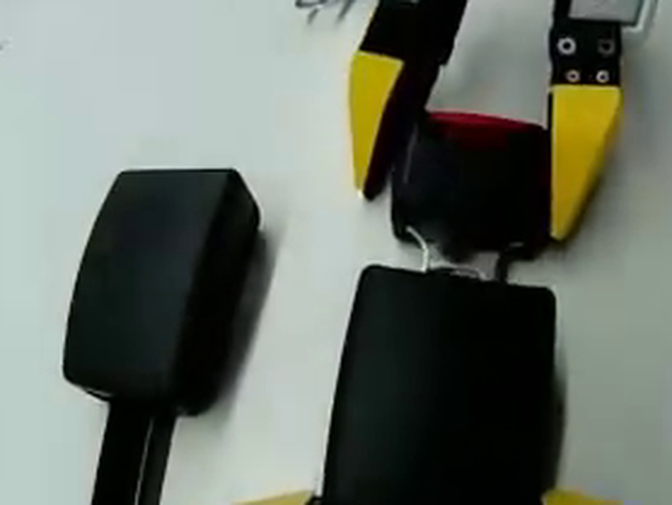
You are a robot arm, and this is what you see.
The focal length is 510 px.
Q: closest to cam between the surface at (117, 105) and the surface at (114, 416)?
A: surface at (114, 416)
Q: Could you figure out which of the surface at (93, 414) and the surface at (397, 300) is farther away?
A: surface at (93, 414)
Q: How far is it from the surface at (114, 416) over to the surface at (397, 300) (centimetres)? Digits only.
A: 9.3
Q: Which is closer to the camera if you compare the surface at (97, 47) and the surface at (308, 126)?
A: surface at (308, 126)
Q: Depth of the surface at (305, 175) from the viewer (centimetres)? Digits only.
A: 19.0
